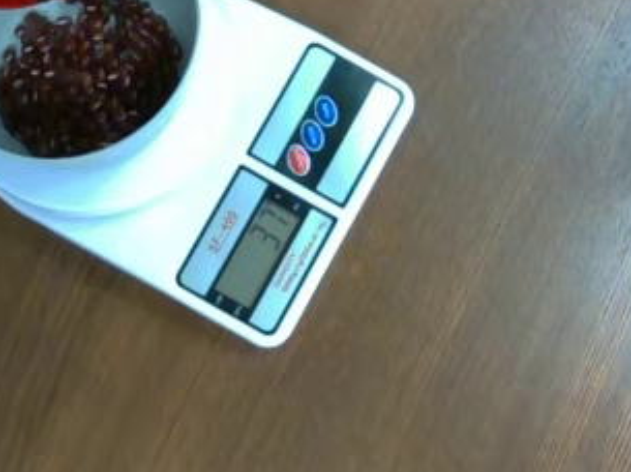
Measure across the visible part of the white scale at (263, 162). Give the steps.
True size ~ 15.3 cm
Edges: (106, 260), (249, 1)
Apparent size = sqrt((249 - 106)**2 + (260 - 1)**2) = 296 px
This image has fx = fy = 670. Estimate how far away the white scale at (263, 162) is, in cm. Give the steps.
Distance from the camera = focal length * true size / apparent size = 670 * 15.3 / 296 = 34.6 cm
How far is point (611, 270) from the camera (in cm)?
33.6
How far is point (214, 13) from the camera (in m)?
0.340
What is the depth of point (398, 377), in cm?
33.7
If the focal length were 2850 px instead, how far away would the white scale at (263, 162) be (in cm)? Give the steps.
Distance from the camera = focal length * true size / apparent size = 2850 * 15.3 / 296 = 147.3 cm
